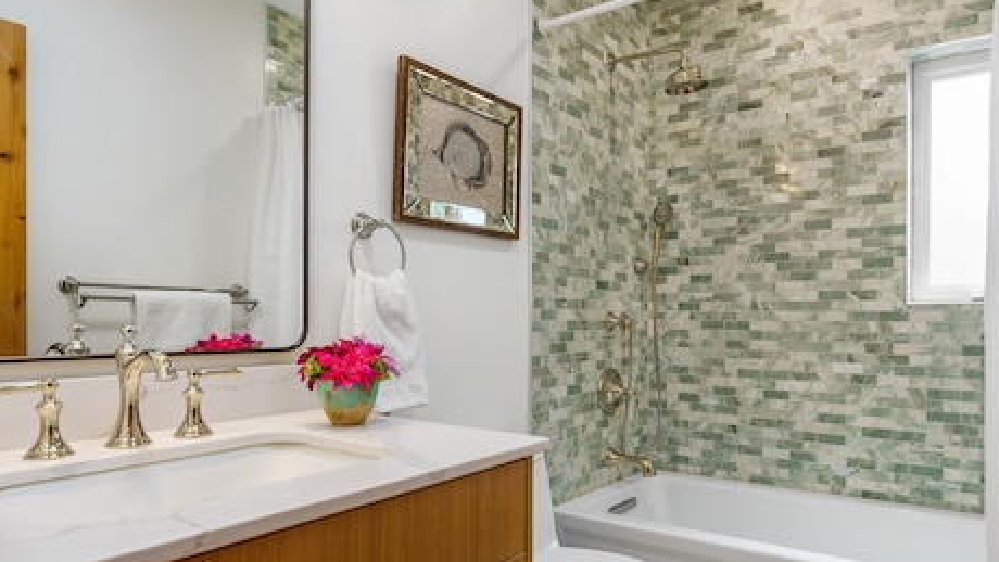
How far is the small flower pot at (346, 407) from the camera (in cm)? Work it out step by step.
Edges: (315, 392), (378, 392)
Actual span ≈ 12.3 cm
Apparent span = 378 - 315 = 63 px
Focal length ≈ 630 px
Depth = focal length × actual span / apparent span = 630 × 12.3 / 63 = 123.0 cm
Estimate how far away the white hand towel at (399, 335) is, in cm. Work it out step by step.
Edges: (368, 271), (390, 412)
Actual span ≈ 34.0 cm
Apparent span = √((390 - 368)² + (412 - 271)²) = 143 px
Depth = focal length × actual span / apparent span = 630 × 34.0 / 143 = 149.8 cm
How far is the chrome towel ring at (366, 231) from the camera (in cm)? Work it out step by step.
Edges: (347, 253), (407, 253)
Actual span ≈ 14.7 cm
Apparent span = 407 - 347 = 60 px
Depth = focal length × actual span / apparent span = 630 × 14.7 / 60 = 154.3 cm
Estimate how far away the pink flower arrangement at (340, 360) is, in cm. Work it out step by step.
Edges: (296, 362), (396, 366)
Actual span ≈ 19.6 cm
Apparent span = √((396 - 296)² + (366 - 362)²) = 100 px
Depth = focal length × actual span / apparent span = 630 × 19.6 / 100 = 123.5 cm
